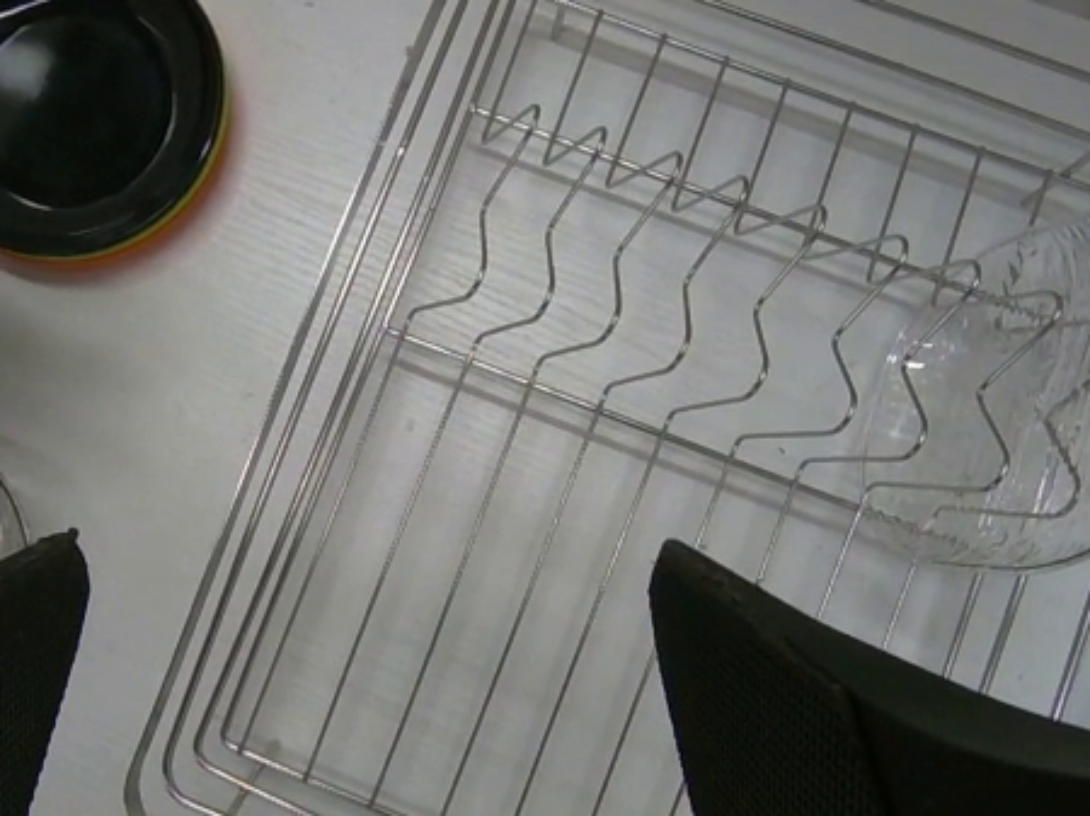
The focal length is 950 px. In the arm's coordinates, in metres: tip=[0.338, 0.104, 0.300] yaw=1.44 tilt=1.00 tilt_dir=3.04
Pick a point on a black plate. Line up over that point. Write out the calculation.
Black plate: pixel (69, 78)
Spot straight below the gripper: (419, 561)
Offset right in the picture ≈ -0.165 m
Offset up in the picture ≈ 0.223 m
Picture right, in the arm's axes = (cos(yaw), sin(yaw)) = (cos(1.44), sin(1.44)) = (0.130, 0.991)
Picture up, in the arm's axes = (-sin(yaw), cos(yaw)) = (-0.991, 0.130)
Move = offset right · picture right + offset up · picture up = -0.165 · (0.130, 0.991) + 0.223 · (-0.991, 0.130) = (-0.242, -0.135) m
New position = tip + move = (0.338, 0.104) + (-0.242, -0.135) = (0.096, -0.031) m
Length of the move = √((-0.242)² + (-0.135)²) = 0.277 m
Lined up before moving (within 0.02 m)? 0.277 ≥ 0.02, so no
